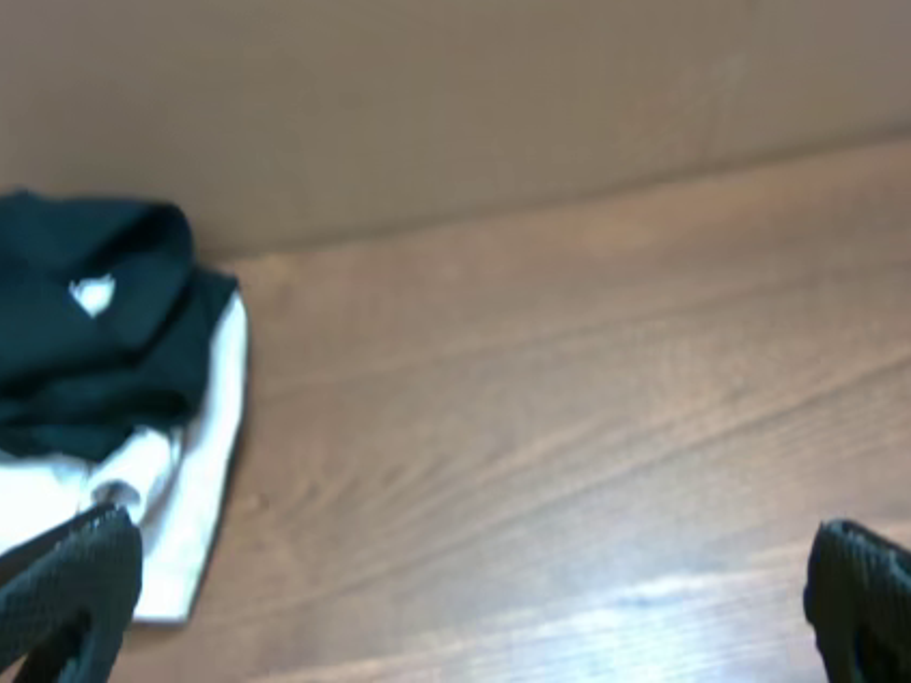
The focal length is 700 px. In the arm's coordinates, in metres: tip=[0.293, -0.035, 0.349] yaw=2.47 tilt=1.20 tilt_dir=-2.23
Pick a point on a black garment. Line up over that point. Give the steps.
Black garment: at (18, 373)
Where the gripper would land: below the image
Offset right in the image ≈ -0.275 m
Offset up in the image ≈ 0.199 m
Image right, in the arm's axes = (cos(yaw), sin(yaw)) = (cos(2.47), sin(2.47)) = (-0.783, 0.622)
Image up, in the arm's axes = (-sin(yaw), cos(yaw)) = (-0.622, -0.783)
Move = offset right * image right + offset up * image up = -0.275 * (-0.783, 0.622) + 0.199 * (-0.622, -0.783) = (0.092, -0.327) m
Target = tip + move = (0.293, -0.035) + (0.092, -0.327) = (0.385, -0.362) m
Length of the move = sqrt(0.092^2 + (-0.327)^2) = 0.340 m
Already lined up (within 0.02 m)? 0.340 >= 0.02, so no
